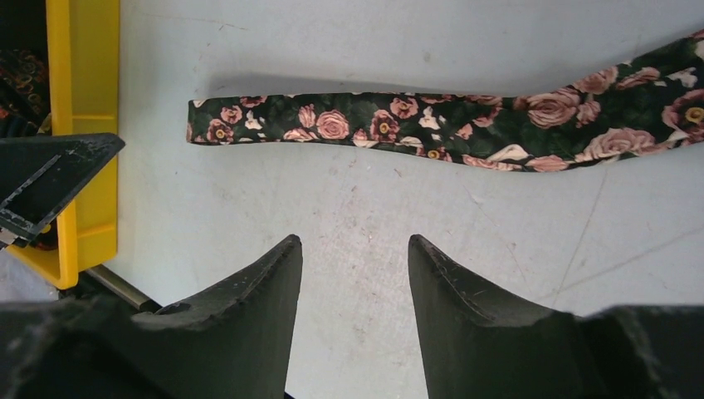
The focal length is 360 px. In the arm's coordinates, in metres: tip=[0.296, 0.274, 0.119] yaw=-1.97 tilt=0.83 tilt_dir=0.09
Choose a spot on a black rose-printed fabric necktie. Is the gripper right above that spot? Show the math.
Black rose-printed fabric necktie: pixel (627, 114)
Where the gripper would land: (429, 200)
Offset right in the image: about 0.105 m
Offset up in the image: about 0.054 m
Image right, in the arm's axes = (cos(yaw), sin(yaw)) = (cos(-1.97), sin(-1.97)) = (-0.389, -0.921)
Image up, in the arm's axes = (-sin(yaw), cos(yaw)) = (0.921, -0.389)
Move = offset right * image right + offset up * image up = 0.105 * (-0.389, -0.921) + 0.054 * (0.921, -0.389) = (0.009, -0.118) m
Target = tip + move = (0.296, 0.274) + (0.009, -0.118) = (0.305, 0.156) m
Distance to move = sqrt(0.009^2 + (-0.118)^2) = 0.118 m
Lined up (within 0.02 m)? 0.118 >= 0.02, so no
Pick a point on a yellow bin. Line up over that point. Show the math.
Yellow bin: pixel (81, 20)
Where the gripper would land: (429, 200)
Offset right in the image: about -0.301 m
Offset up in the image: about 0.149 m
Image right, in the arm's axes = (cos(yaw), sin(yaw)) = (cos(-1.97), sin(-1.97)) = (-0.389, -0.921)
Image up, in the arm's axes = (-sin(yaw), cos(yaw)) = (0.921, -0.389)
Move = offset right * image right + offset up * image up = -0.301 * (-0.389, -0.921) + 0.149 * (0.921, -0.389) = (0.254, 0.219) m
Target = tip + move = (0.296, 0.274) + (0.254, 0.219) = (0.550, 0.493) m
Distance to move = sqrt(0.254^2 + 0.219^2) = 0.335 m
Lined up already (within 0.02 m)? 0.335 >= 0.02, so no
